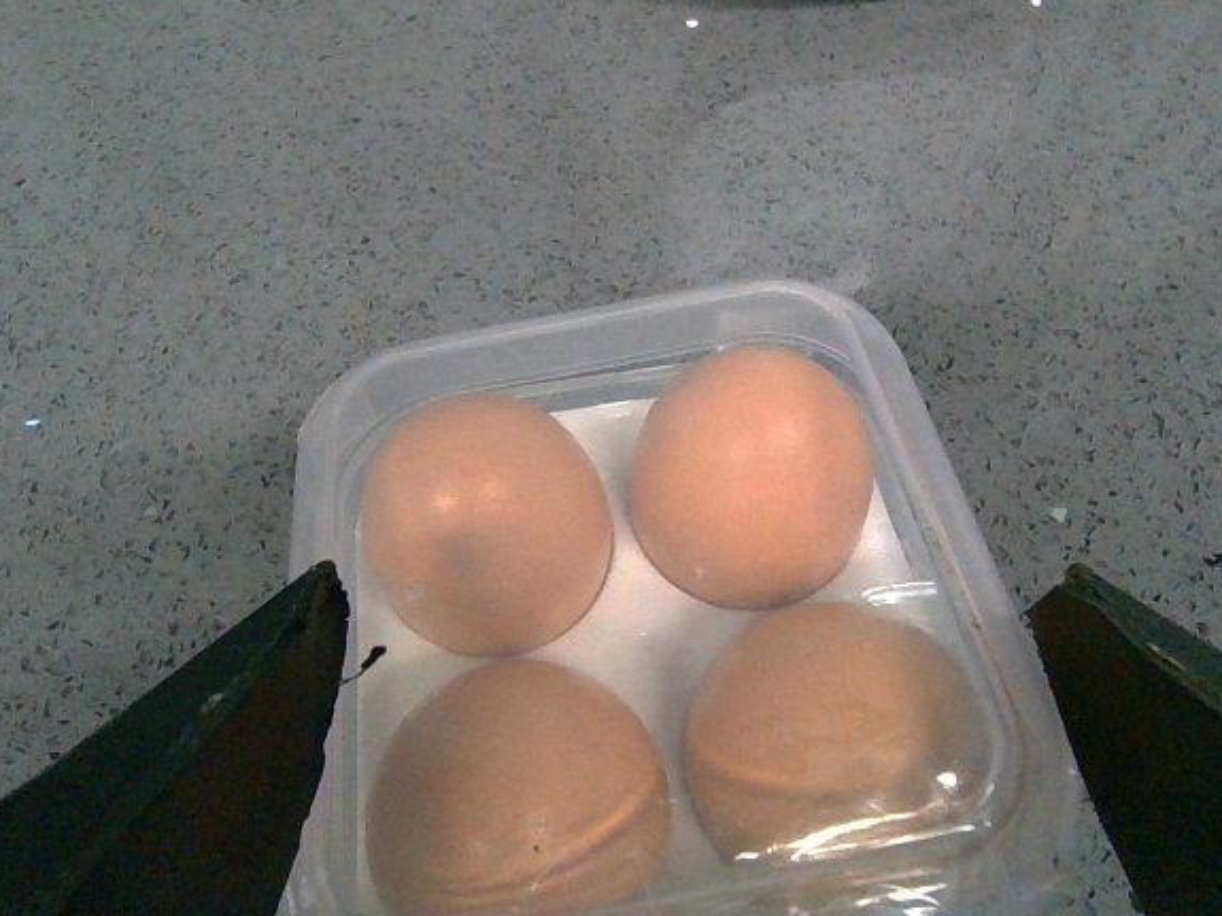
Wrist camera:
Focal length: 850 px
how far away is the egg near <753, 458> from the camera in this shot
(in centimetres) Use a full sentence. Relative to the camera, the egg near <753, 458> sits at a depth of 13.0 centimetres.
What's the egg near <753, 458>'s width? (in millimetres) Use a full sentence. The width of the egg near <753, 458> is 38 millimetres.
